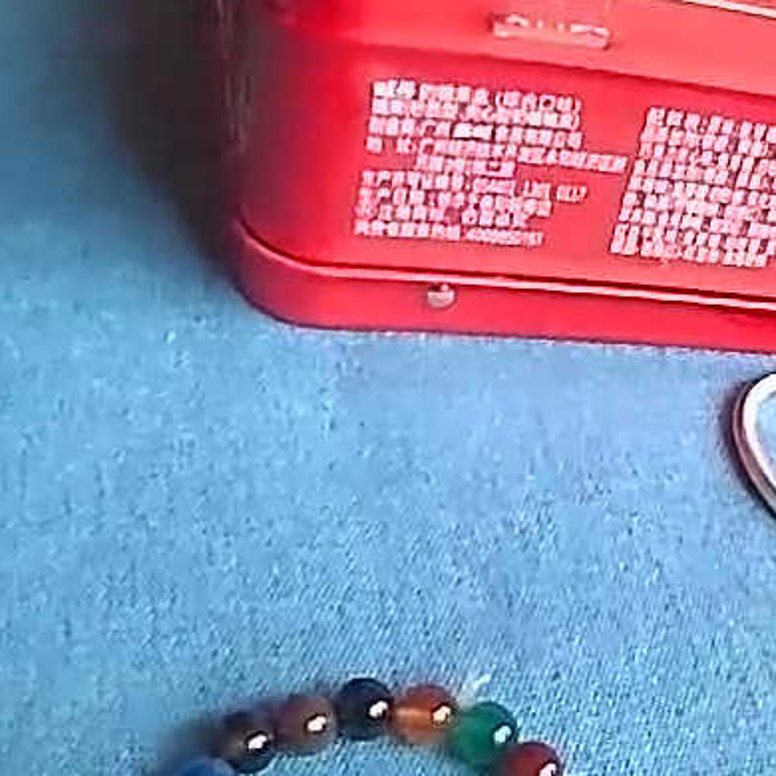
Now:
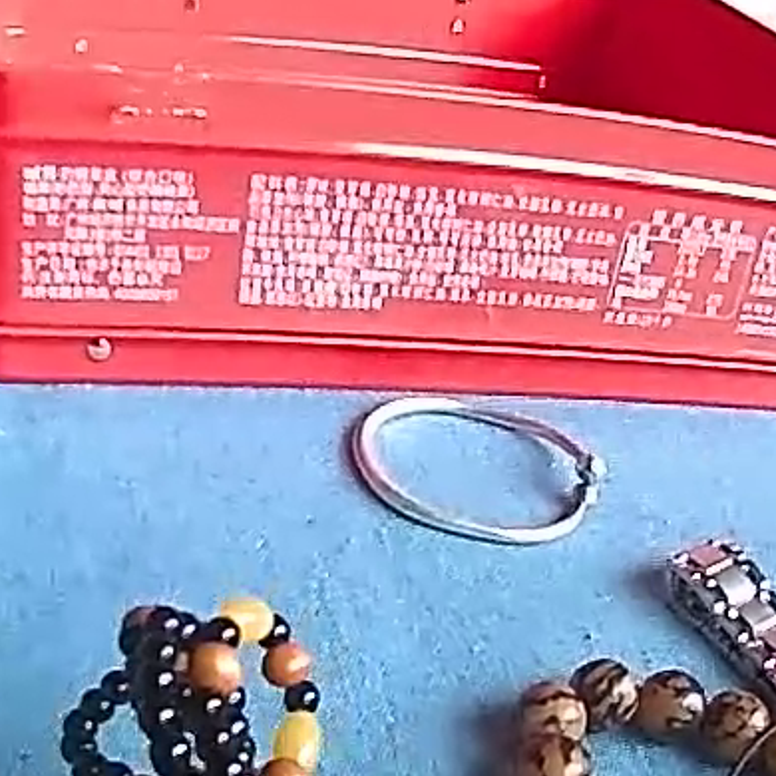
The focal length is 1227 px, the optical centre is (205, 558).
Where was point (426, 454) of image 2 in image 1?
out of view
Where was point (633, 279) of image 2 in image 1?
out of view
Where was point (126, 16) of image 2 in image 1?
out of view
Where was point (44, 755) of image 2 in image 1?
out of view
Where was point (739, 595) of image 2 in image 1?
out of view
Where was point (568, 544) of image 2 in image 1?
out of view
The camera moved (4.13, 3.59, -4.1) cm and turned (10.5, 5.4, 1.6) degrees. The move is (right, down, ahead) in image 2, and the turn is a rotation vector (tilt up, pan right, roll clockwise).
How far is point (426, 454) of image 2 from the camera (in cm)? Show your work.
Match in image 1: out of view, so can't triangulate
Depth ≈ 24.7 cm
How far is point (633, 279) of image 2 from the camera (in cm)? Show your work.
Match in image 1: out of view, so can't triangulate
Depth ≈ 25.3 cm
